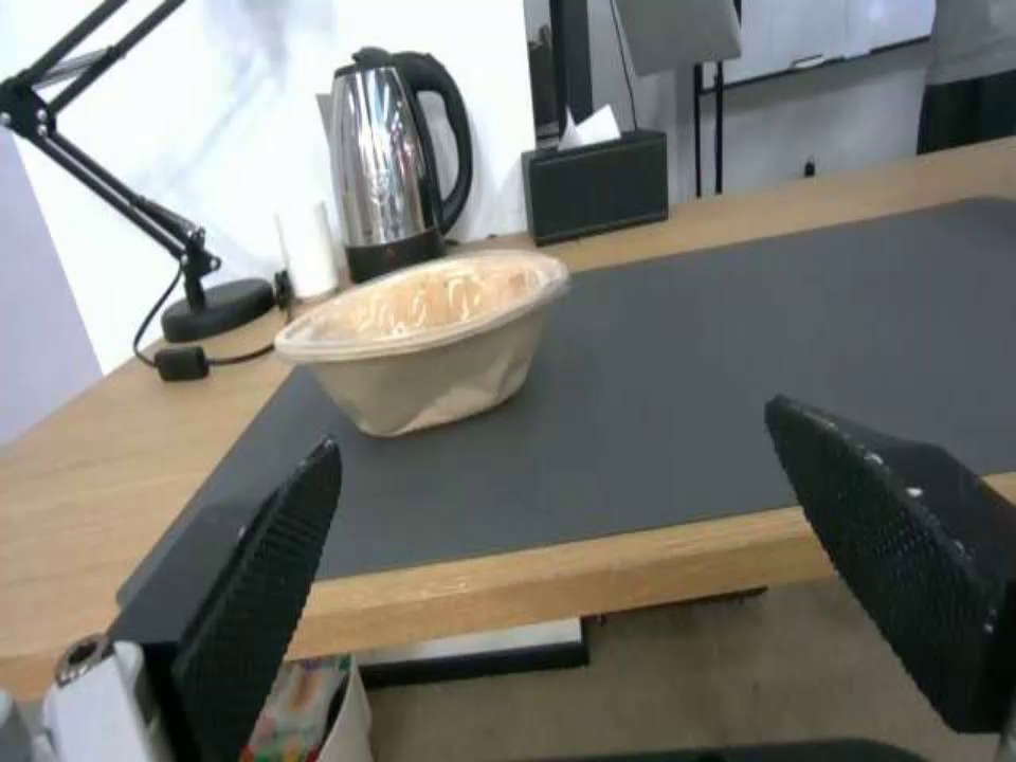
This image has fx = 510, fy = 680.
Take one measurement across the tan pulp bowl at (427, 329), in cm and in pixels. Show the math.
True span ≈ 12.4 cm
Edge pixels: (407, 268), (458, 418)
Span in pixels = sqrt((458 - 407)^2 + (418 - 268)^2) = 158 px
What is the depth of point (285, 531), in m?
0.10
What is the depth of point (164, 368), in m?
0.56
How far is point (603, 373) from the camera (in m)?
0.39
